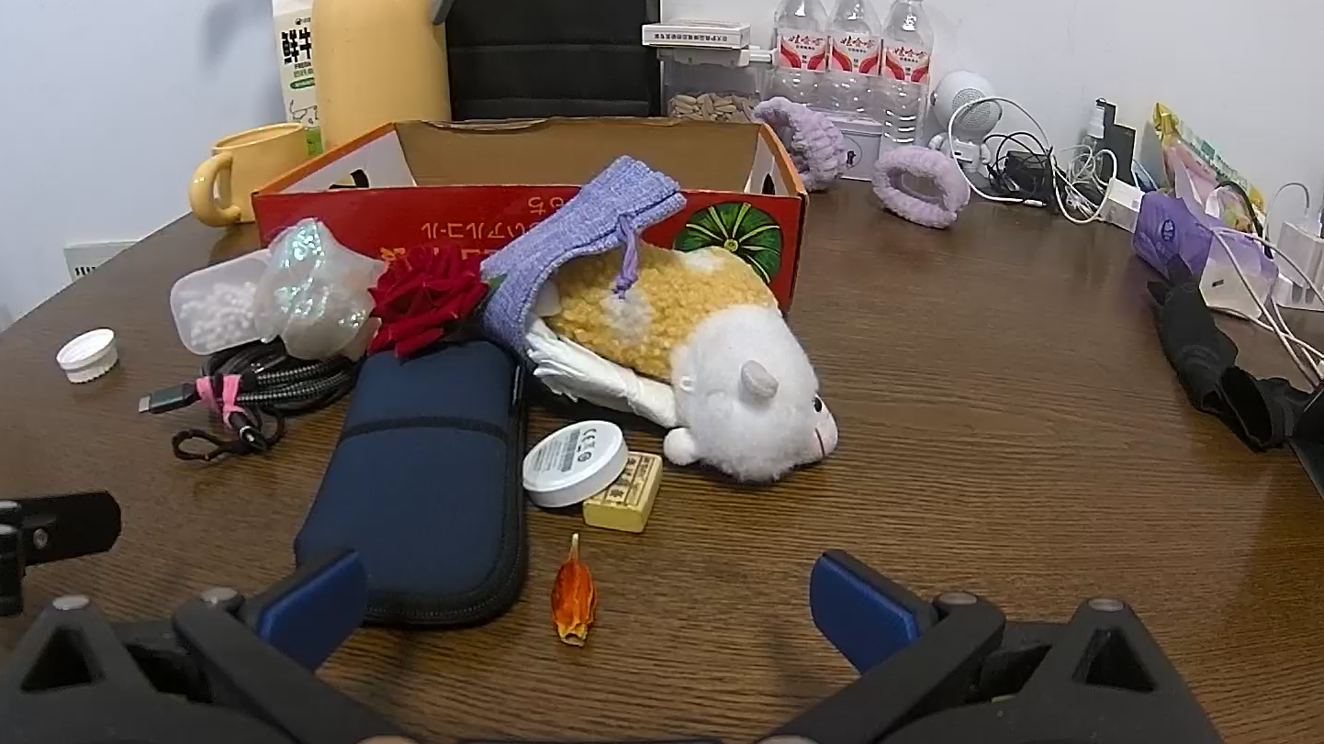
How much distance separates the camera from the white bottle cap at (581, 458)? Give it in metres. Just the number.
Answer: 0.237
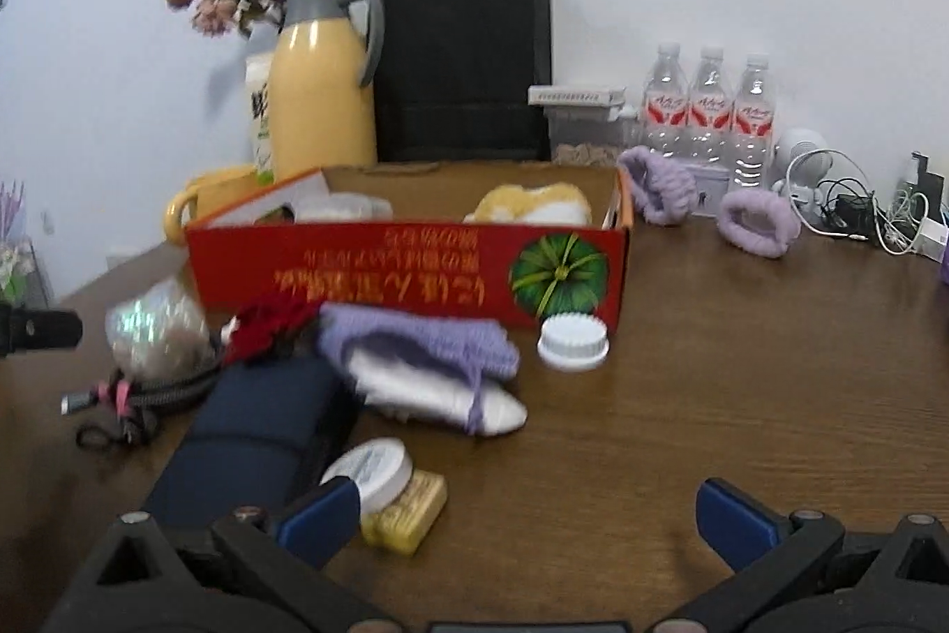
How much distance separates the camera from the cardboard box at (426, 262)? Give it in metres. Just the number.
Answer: 0.310
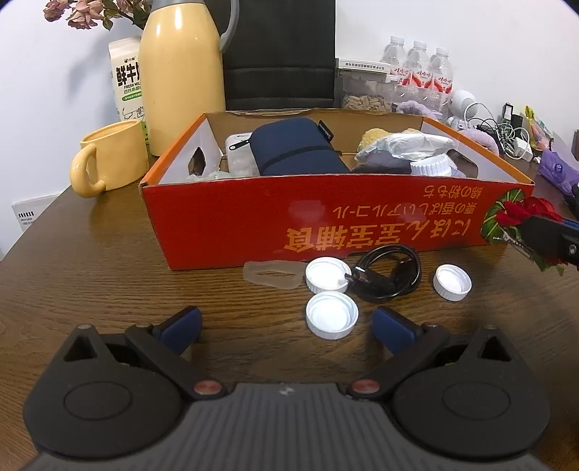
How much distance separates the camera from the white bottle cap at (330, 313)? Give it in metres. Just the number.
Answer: 0.149
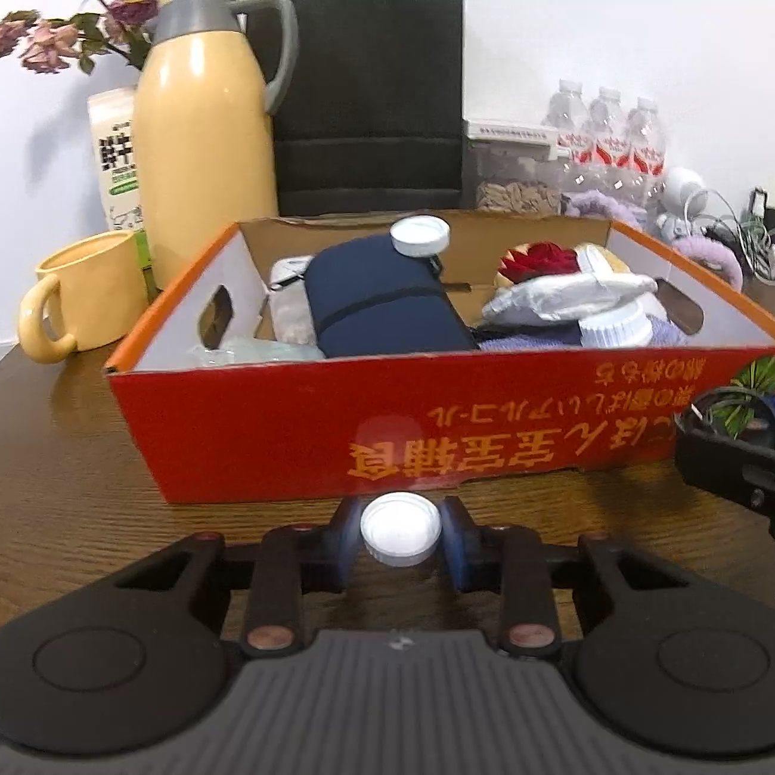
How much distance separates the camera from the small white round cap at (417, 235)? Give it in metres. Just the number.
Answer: 0.220
